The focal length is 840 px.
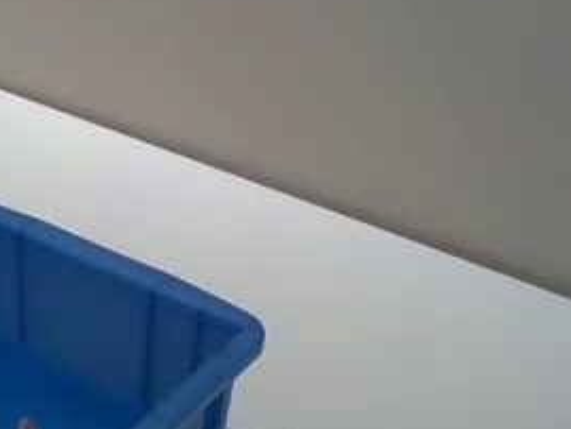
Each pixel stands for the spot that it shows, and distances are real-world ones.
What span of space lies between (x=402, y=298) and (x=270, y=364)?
4.15 inches

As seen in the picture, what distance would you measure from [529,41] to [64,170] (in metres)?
0.30

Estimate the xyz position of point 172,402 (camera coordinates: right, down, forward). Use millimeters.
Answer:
(-39, 65, 285)

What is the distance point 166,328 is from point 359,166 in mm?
251

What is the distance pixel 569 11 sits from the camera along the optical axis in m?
0.47

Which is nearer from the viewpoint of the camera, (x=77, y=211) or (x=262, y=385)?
(x=262, y=385)

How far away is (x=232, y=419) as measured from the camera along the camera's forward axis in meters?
0.39

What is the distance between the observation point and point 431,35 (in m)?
0.51

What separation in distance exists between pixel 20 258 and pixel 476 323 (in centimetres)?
25.7

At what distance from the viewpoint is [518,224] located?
0.53 meters

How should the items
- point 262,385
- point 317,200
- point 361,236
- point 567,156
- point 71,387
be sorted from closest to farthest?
1. point 71,387
2. point 262,385
3. point 567,156
4. point 361,236
5. point 317,200

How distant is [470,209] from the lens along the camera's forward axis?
542 mm

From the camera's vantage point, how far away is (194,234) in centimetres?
52.5

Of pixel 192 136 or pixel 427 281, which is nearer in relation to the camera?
pixel 427 281

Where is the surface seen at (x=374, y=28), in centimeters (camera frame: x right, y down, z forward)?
(5.1, -11.1, 52.5)

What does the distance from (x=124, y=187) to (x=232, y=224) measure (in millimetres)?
82

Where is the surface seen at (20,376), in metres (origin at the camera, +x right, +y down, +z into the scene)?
(-0.125, 0.077, 0.379)

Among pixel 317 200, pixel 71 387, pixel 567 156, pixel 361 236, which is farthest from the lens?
pixel 317 200

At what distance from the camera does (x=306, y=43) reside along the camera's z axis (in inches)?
21.60

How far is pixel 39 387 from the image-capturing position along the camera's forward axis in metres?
0.38

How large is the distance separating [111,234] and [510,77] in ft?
0.82

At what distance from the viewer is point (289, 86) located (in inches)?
22.30

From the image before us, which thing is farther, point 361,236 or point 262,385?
point 361,236
